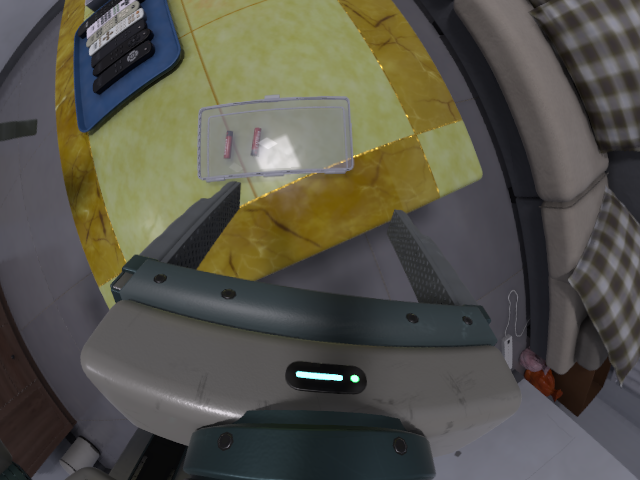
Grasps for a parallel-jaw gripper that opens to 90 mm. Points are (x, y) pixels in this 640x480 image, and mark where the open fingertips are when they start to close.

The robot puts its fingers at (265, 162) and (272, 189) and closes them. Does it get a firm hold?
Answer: Yes

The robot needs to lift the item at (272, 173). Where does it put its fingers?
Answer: [[262, 186], [268, 164]]

